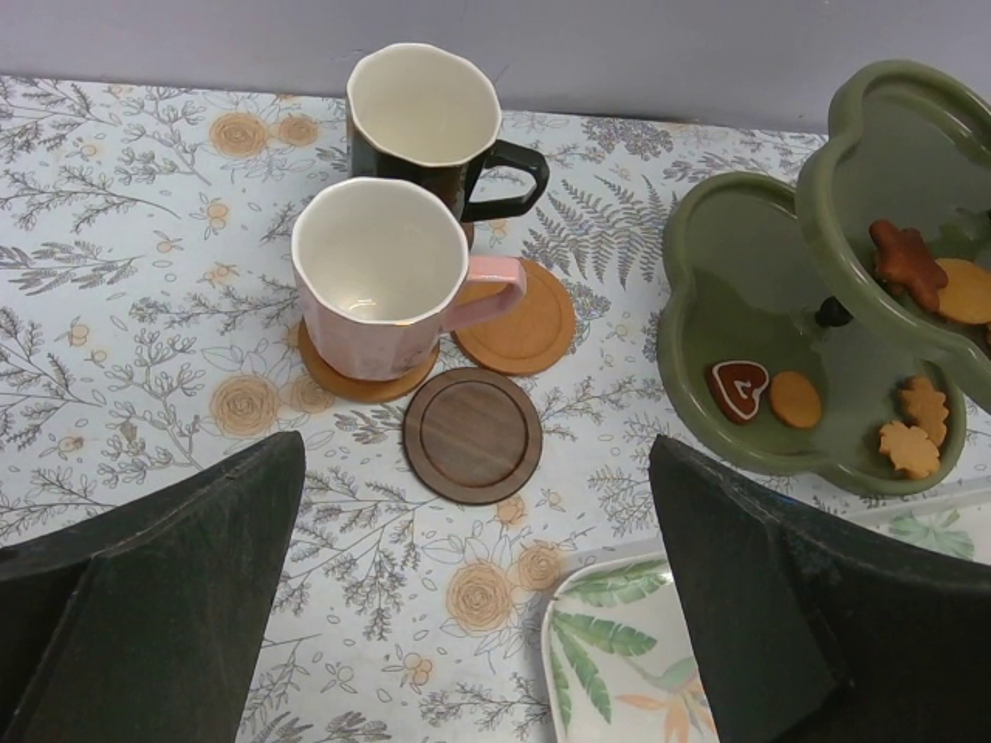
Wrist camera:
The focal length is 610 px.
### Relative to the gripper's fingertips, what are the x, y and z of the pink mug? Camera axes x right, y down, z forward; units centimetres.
(-5.7, -8.4, 20.4)

